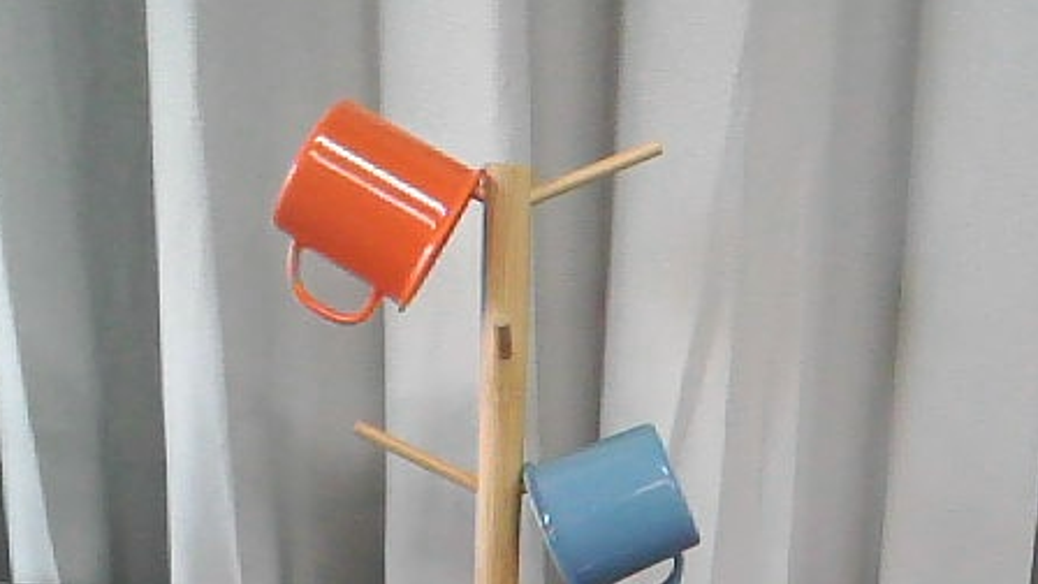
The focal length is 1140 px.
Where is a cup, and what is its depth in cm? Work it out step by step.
Position in the image: (371, 198)
Endpoints: (285, 180), (434, 261)
Size in pixels = √((434 - 285)² + (261 - 180)²) = 170 px
True size ≈ 6.9 cm
Depth = focal length × true size / size in pixels = 1140 × 6.9 / 170 = 46.3 cm
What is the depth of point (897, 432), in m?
0.698
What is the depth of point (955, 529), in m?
0.710
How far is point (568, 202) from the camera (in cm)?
68.9
